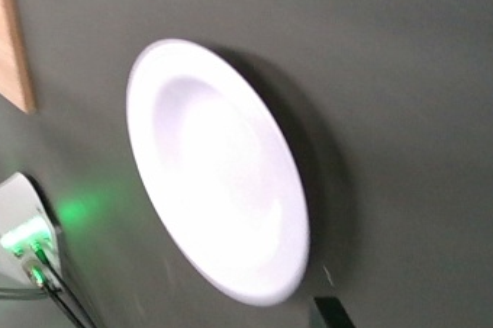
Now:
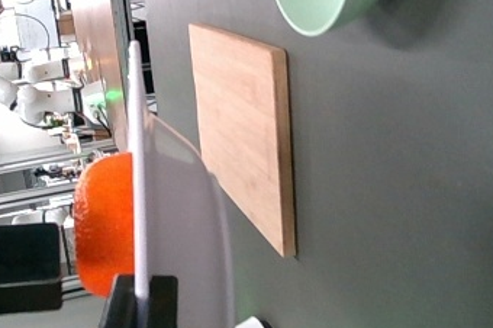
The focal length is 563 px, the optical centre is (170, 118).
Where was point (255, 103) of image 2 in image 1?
out of view
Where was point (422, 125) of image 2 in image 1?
out of view
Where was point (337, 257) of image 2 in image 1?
[57, 100]
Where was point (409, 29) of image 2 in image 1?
out of view
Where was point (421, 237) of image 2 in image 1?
[92, 66]
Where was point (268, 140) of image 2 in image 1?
[1, 24]
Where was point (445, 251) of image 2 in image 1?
[103, 70]
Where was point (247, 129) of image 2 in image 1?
out of view
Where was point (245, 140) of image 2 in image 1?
out of view
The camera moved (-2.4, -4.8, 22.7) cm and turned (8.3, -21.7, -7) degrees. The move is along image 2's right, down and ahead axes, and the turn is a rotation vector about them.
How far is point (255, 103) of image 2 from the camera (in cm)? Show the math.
In image 1: out of view, so can't triangulate
Estimated depth ~ 64.8 cm
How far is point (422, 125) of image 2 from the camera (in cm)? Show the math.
In image 1: out of view, so can't triangulate
Estimated depth ~ 38.1 cm
